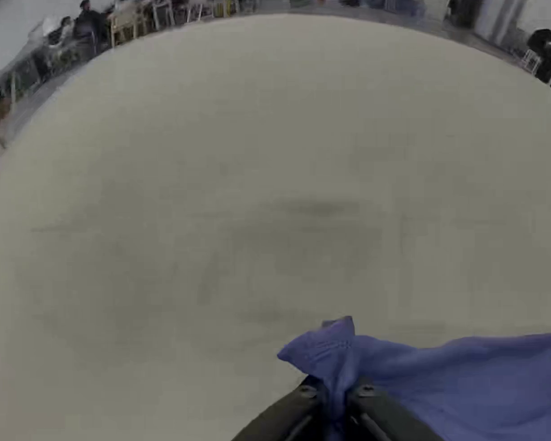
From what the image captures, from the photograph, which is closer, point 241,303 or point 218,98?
point 241,303

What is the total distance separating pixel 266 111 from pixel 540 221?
0.365 m

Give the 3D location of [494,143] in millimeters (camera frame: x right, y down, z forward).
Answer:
(304, -129, 267)

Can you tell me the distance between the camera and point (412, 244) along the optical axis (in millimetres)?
185

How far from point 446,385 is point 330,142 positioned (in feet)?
0.817

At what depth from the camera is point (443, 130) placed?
280 mm

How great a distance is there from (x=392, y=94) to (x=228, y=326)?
1.239ft

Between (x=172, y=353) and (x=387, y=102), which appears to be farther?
(x=387, y=102)

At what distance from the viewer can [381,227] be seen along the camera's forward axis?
0.650 feet

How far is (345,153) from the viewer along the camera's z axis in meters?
0.255

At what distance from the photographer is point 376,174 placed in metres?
0.234

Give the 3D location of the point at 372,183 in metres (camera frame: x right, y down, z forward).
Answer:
(0.089, -0.037, 0.227)

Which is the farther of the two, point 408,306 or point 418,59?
point 418,59

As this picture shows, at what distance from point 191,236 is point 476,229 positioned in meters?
0.258

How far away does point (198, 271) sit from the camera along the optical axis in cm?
19.3

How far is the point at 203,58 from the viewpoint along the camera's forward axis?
0.496 metres

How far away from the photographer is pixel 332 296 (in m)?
0.169

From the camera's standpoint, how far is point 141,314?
17.8cm

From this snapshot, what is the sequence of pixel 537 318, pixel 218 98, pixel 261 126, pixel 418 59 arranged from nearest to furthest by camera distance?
pixel 537 318, pixel 261 126, pixel 218 98, pixel 418 59

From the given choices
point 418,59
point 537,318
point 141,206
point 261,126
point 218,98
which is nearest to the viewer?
point 537,318

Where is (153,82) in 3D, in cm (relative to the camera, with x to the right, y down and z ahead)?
(-26.0, -28.6, 45.4)

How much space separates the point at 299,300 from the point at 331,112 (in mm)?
243

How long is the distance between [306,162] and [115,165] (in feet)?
0.807
